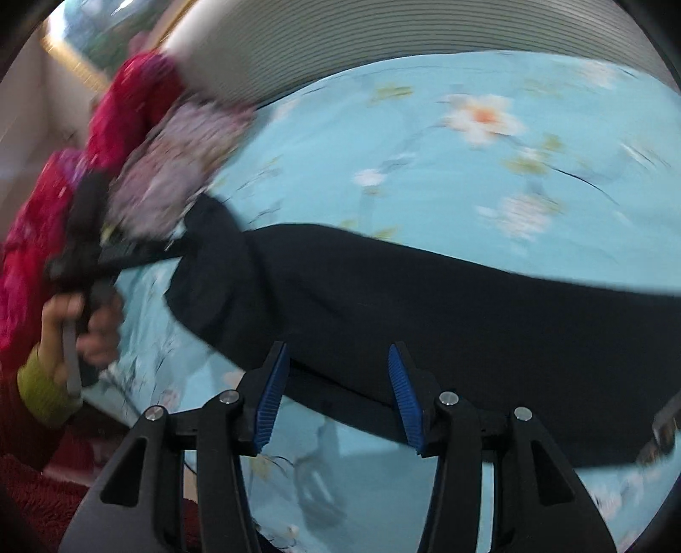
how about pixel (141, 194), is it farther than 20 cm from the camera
yes
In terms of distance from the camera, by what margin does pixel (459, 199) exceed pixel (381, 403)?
about 4.3 cm
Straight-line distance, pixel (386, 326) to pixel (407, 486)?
about 12.4 cm
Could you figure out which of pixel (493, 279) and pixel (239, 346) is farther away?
pixel (239, 346)
